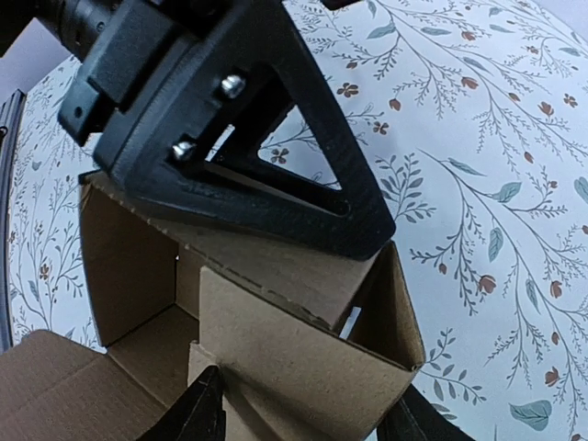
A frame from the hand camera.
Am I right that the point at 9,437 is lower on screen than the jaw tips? Yes.
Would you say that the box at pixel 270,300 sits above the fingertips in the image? Yes.
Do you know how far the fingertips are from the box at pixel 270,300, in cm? It measures 3.6 cm.
